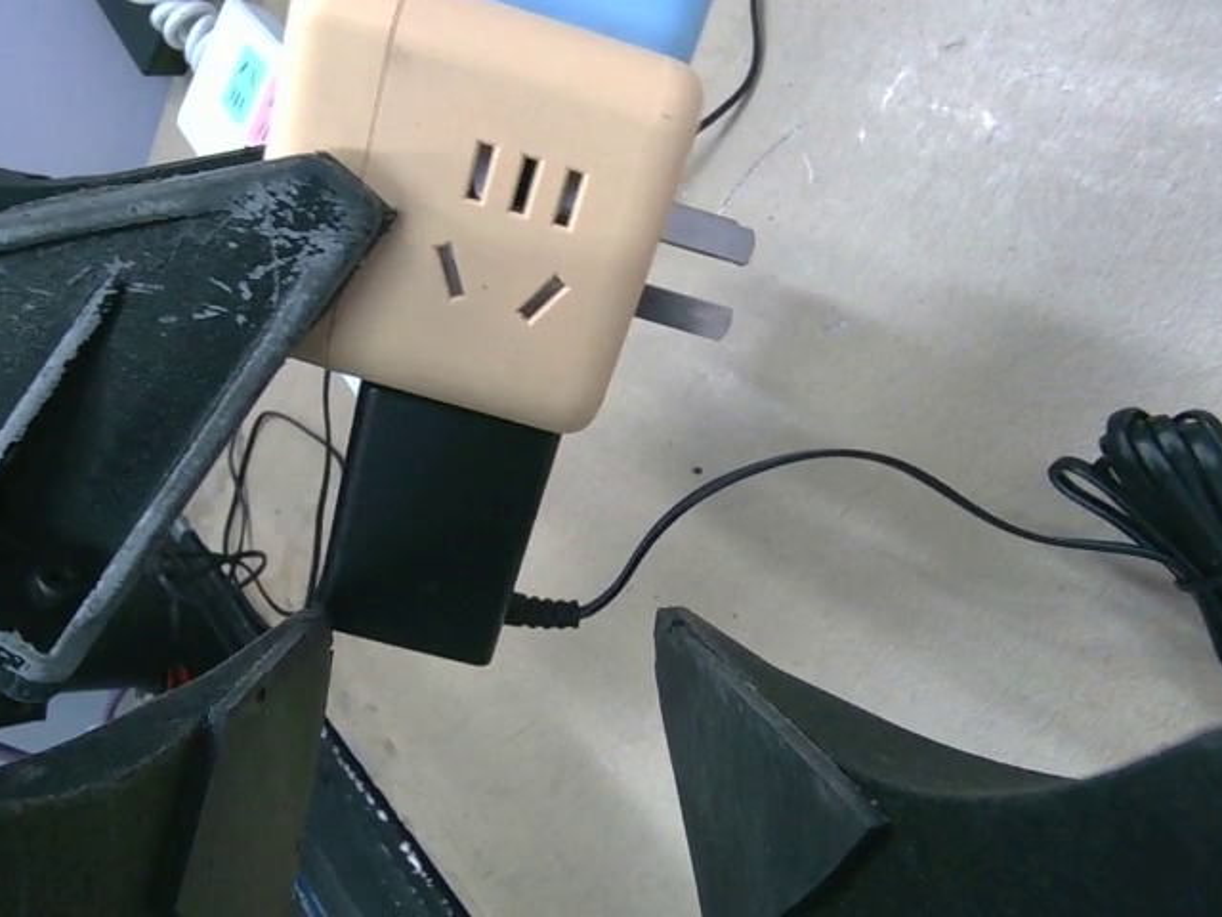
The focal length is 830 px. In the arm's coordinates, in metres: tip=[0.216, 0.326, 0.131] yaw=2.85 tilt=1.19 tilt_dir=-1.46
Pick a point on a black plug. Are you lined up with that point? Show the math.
Black plug: pixel (434, 526)
Going straight down, the gripper lands at: (493, 617)
Offset right in the picture ≈ 0.004 m
Offset up in the picture ≈ 0.014 m
Picture right, in the arm's axes = (cos(yaw), sin(yaw)) = (cos(2.85), sin(2.85)) = (-0.958, 0.287)
Picture up, in the arm's axes = (-sin(yaw), cos(yaw)) = (-0.287, -0.958)
Move = offset right · picture right + offset up · picture up = 0.004 · (-0.958, 0.287) + 0.014 · (-0.287, -0.958) = (-0.008, -0.012) m
Goal = tip + move = (0.216, 0.326) + (-0.008, -0.012) = (0.208, 0.314) m
Length of the move = √((-0.008)² + (-0.012)²) = 0.014 m
Lined up (within 0.02 m)? 0.014 < 0.02, so yes
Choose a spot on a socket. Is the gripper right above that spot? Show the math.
Socket: pixel (501, 213)
Going straight down, the gripper lands at: (493, 617)
Offset right in the picture ≈ 0.033 m
Offset up in the picture ≈ 0.053 m
Picture right, in the arm's axes = (cos(yaw), sin(yaw)) = (cos(2.85), sin(2.85)) = (-0.958, 0.287)
Picture up, in the arm's axes = (-sin(yaw), cos(yaw)) = (-0.287, -0.958)
Move = offset right · picture right + offset up · picture up = 0.033 · (-0.958, 0.287) + 0.053 · (-0.287, -0.958) = (-0.047, -0.041) m
Goal = tip + move = (0.216, 0.326) + (-0.047, -0.041) = (0.169, 0.285) m
Length of the move = √((-0.047)² + (-0.041)²) = 0.062 m
Lined up (within 0.02 m)? 0.062 ≥ 0.02, so no
